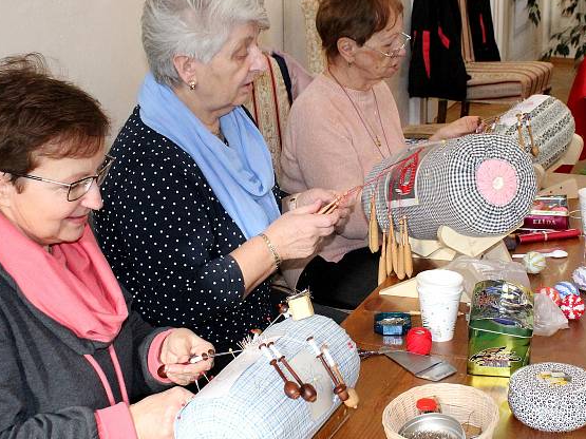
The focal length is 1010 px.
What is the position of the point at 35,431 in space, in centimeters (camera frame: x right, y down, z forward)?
(-38, 31, 148)

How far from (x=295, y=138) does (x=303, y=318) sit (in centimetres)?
138

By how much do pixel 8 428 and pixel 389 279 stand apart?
94 cm

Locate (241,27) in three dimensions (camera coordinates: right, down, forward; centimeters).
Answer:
(-12, -43, 225)

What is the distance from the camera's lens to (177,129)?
222 cm

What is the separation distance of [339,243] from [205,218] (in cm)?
76

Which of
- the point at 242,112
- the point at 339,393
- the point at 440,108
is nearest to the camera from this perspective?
the point at 339,393

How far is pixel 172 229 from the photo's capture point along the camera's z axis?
2085 mm

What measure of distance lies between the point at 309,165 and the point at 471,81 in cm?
274

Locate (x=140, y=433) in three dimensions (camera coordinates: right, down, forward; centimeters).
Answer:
(-23, 32, 151)

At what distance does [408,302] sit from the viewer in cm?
204

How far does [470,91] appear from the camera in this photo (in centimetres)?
537

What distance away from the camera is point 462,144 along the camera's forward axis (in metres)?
1.98

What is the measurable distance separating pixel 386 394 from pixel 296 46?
2.98 m

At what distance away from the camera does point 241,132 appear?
2.48m

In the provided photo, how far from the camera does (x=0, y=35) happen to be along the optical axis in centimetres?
266

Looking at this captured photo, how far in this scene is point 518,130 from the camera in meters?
2.56

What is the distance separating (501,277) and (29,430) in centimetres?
102

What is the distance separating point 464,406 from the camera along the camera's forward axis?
60.3 inches

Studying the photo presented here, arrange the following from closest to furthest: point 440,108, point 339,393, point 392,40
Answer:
point 339,393, point 392,40, point 440,108

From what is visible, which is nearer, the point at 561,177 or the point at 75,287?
the point at 75,287

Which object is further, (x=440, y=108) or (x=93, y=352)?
(x=440, y=108)

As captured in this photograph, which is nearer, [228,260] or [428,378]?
[428,378]
